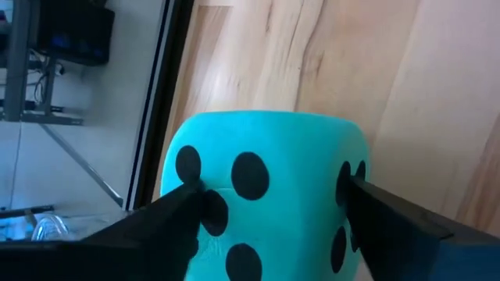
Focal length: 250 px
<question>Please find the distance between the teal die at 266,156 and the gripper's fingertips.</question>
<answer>It's 32 millimetres.</answer>
